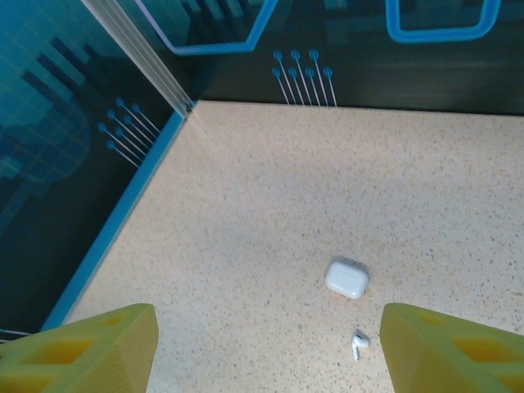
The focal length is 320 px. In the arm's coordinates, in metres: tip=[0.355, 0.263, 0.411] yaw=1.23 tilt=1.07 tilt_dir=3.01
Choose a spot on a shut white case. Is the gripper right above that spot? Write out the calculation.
Shut white case: pixel (347, 277)
Spot straight below the gripper: (379, 384)
Offset right in the image ≈ -0.017 m
Offset up in the image ≈ 0.134 m
Image right, in the arm's axes = (cos(yaw), sin(yaw)) = (cos(1.23), sin(1.23)) = (0.334, 0.942)
Image up, in the arm's axes = (-sin(yaw), cos(yaw)) = (-0.942, 0.334)
Move = offset right × image right + offset up × image up = -0.017 × (0.334, 0.942) + 0.134 × (-0.942, 0.334) = (-0.132, 0.029) m
New position = tip + move = (0.355, 0.263) + (-0.132, 0.029) = (0.223, 0.292) m
Length of the move = √((-0.132)² + 0.029²) = 0.135 m
Lined up (within 0.02 m)? 0.135 ≥ 0.02, so no
